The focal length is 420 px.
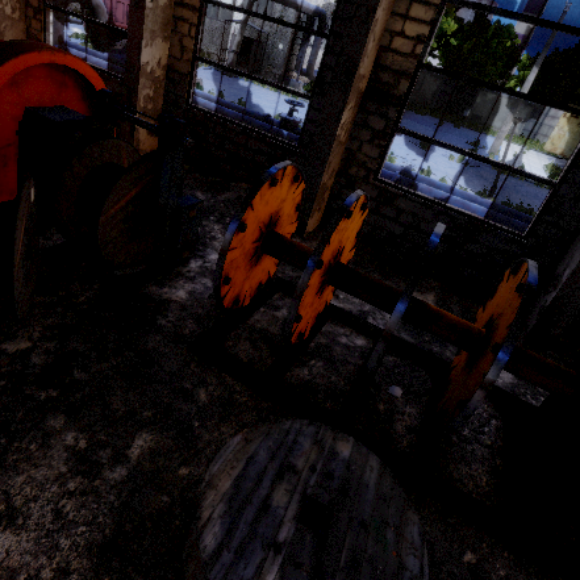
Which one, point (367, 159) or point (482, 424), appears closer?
point (482, 424)

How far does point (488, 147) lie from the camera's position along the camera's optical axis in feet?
102

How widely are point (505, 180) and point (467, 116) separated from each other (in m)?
25.7

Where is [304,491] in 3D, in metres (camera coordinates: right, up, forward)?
(0.10, -1.41, 3.06)

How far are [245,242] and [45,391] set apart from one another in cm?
244

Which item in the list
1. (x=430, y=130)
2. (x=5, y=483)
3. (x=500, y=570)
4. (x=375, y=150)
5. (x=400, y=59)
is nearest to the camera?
(x=5, y=483)

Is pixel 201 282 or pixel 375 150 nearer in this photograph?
pixel 201 282

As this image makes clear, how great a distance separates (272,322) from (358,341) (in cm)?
124

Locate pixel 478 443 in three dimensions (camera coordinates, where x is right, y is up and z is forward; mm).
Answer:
(2196, -1787, 5113)

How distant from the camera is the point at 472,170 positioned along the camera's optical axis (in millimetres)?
21685

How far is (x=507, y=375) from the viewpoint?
6334 mm

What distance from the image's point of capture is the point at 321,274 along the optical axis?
4564 millimetres

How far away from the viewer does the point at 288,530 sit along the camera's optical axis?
2.81 metres

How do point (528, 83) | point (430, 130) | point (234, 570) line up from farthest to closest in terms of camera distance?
point (430, 130), point (528, 83), point (234, 570)

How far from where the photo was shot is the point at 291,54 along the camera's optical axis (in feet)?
95.8

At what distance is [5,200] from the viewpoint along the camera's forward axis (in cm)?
625

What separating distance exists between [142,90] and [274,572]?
29.3ft

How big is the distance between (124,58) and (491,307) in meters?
16.5

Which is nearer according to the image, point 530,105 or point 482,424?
point 482,424

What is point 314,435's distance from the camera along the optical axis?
3.48m

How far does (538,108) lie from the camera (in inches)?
1708

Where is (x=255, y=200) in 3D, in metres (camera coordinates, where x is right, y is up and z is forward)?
(-0.36, 0.94, 4.33)

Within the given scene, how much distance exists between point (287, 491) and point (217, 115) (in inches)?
313
